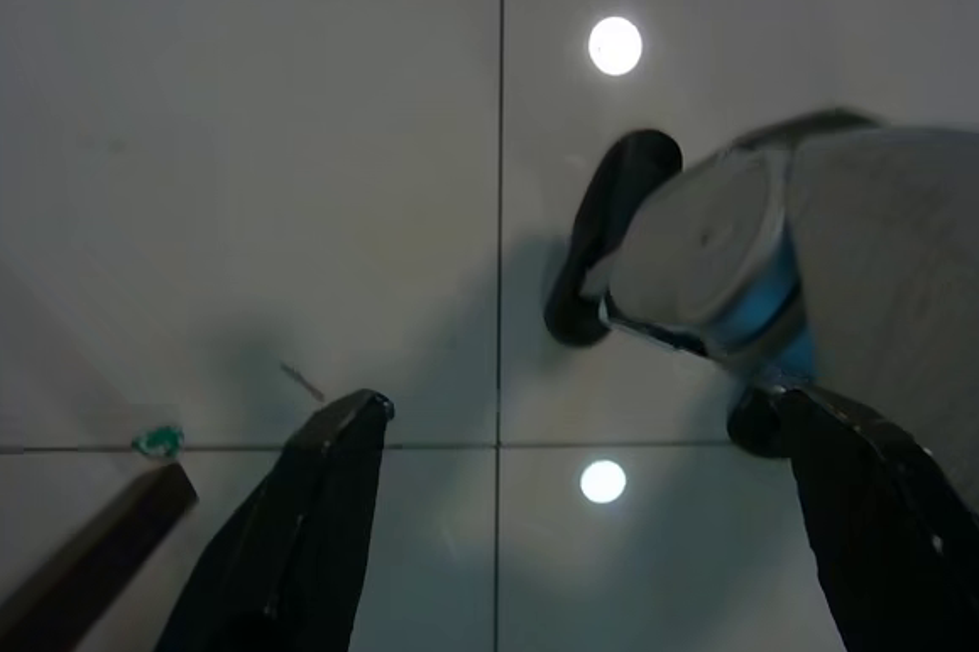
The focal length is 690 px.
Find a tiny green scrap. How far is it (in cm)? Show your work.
Pixel: (156, 438)
Opposite edges: (132, 443), (183, 443)
Apparent span = 183 - 132 = 51 px
True span ~ 4.1 cm
Depth = focal length * true span / apparent span = 690 * 4.1 / 51 = 55.5 cm
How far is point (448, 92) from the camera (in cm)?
55.1
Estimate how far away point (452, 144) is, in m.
0.558
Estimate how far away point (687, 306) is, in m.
0.228
